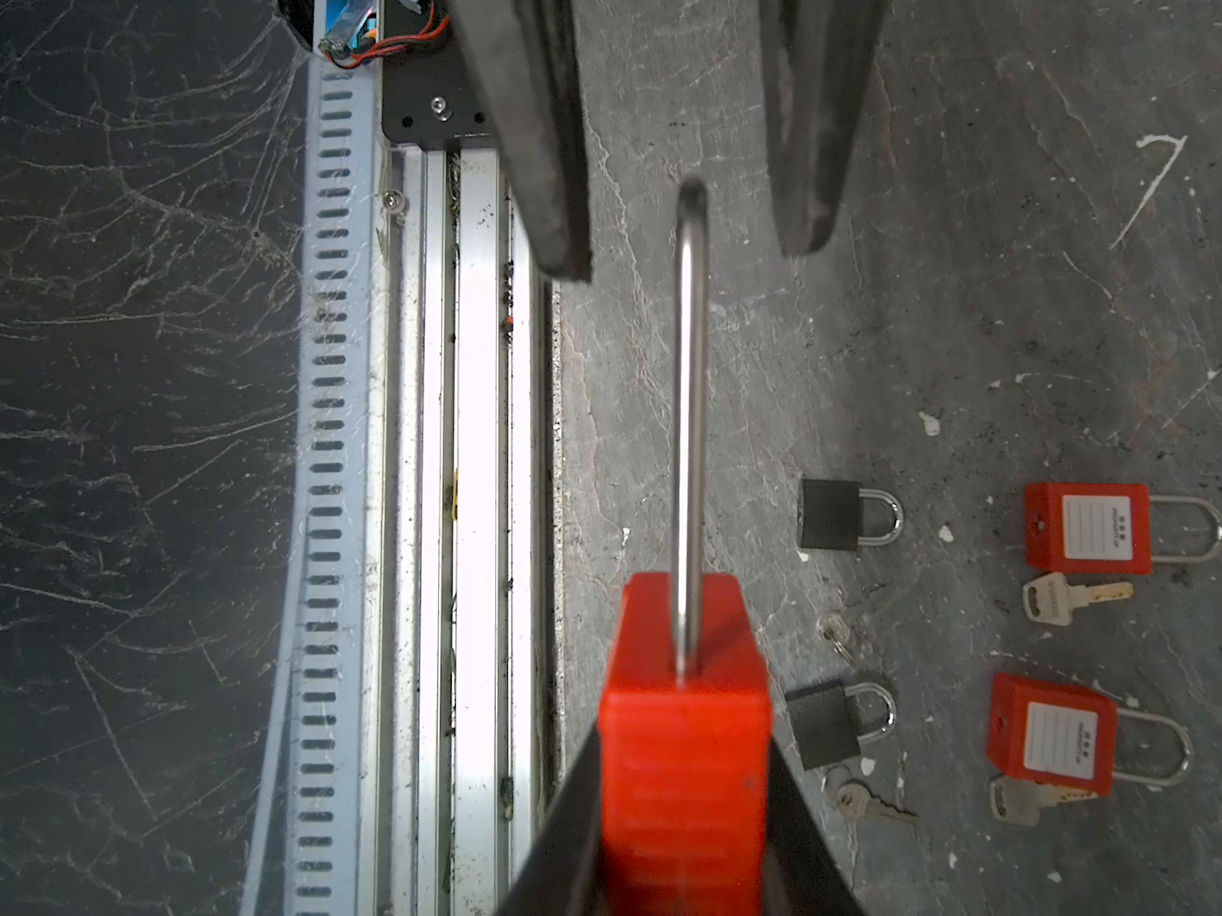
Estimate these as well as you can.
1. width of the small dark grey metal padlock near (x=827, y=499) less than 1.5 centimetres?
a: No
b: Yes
a
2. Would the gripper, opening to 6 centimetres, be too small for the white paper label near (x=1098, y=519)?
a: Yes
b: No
b
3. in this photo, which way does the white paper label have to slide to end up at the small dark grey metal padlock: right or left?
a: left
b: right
a
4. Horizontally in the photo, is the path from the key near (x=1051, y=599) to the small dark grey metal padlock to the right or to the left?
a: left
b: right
a
